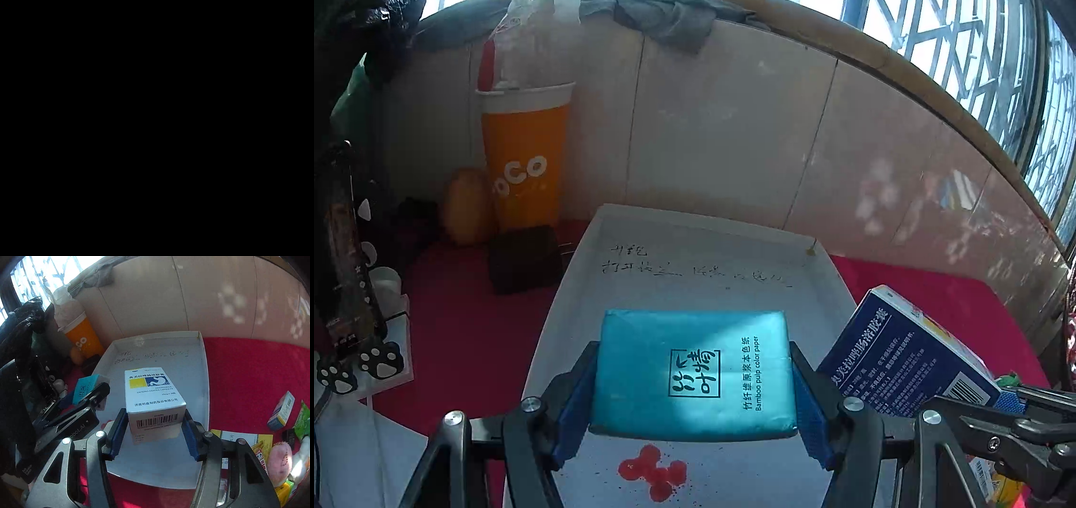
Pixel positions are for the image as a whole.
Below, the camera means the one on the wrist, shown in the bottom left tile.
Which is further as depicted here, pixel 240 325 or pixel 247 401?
pixel 240 325

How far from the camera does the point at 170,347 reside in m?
0.301

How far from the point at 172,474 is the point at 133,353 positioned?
1.000 feet

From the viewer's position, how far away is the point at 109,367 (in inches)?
12.70

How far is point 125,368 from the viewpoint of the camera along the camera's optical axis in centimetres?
30.4

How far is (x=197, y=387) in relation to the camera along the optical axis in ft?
0.712

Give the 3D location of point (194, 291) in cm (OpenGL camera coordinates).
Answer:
(9.4, 20.7, -20.3)

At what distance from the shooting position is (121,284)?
0.210 metres

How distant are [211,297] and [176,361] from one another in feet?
0.605

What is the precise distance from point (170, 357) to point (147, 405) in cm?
20.6

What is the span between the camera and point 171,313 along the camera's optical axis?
0.263 metres

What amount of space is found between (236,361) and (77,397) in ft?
1.046

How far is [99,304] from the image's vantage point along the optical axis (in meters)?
0.260

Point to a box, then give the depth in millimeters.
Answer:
(155,399), 104 millimeters

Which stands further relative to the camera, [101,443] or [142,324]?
[142,324]

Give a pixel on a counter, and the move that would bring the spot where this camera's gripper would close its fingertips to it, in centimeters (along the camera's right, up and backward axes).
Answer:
(252, 372), offset (21.3, 5.8, -6.4)

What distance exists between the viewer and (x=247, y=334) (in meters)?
0.243

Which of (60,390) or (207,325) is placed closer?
(207,325)

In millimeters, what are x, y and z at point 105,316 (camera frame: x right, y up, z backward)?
(-142, 195, -293)
